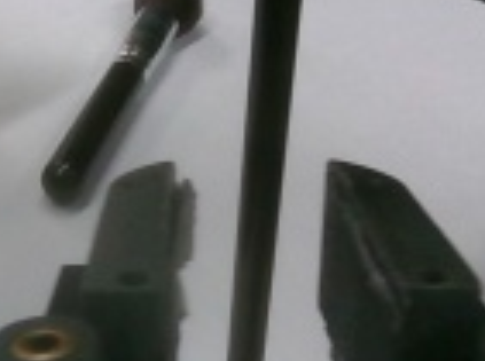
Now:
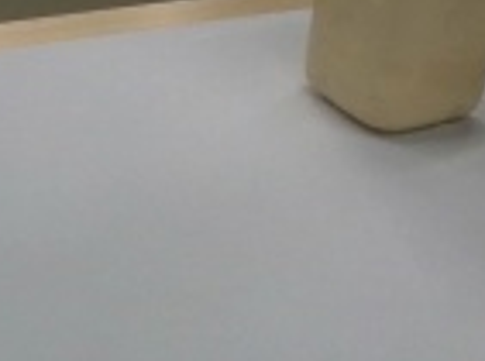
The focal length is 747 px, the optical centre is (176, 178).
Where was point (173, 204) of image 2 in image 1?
out of view
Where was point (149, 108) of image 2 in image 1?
out of view
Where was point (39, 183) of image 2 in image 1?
out of view
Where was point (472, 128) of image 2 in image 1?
out of view
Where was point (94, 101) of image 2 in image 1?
out of view
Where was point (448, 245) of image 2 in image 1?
out of view
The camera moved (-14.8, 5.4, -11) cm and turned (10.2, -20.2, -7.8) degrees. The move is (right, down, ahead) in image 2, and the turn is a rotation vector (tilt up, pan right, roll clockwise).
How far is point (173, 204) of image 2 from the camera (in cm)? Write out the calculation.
In image 1: out of view, so can't triangulate
Depth: about 32.9 cm
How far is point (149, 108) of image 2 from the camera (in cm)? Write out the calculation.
In image 1: out of view, so can't triangulate
Depth: about 40.5 cm
